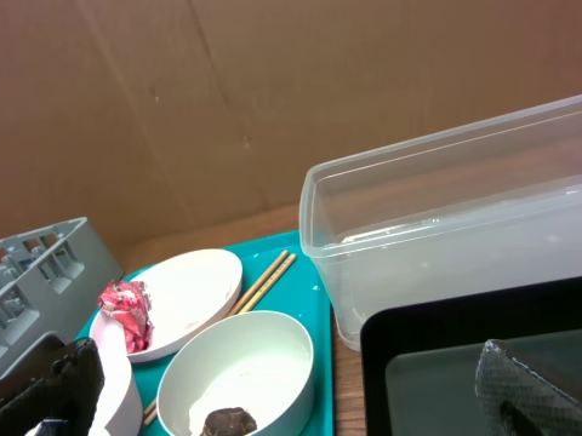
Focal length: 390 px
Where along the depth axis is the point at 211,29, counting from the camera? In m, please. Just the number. 0.523
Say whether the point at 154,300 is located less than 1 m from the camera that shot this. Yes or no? yes
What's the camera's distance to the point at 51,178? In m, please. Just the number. 0.654
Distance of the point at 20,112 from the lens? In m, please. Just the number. 0.604
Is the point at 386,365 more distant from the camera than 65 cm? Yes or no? no
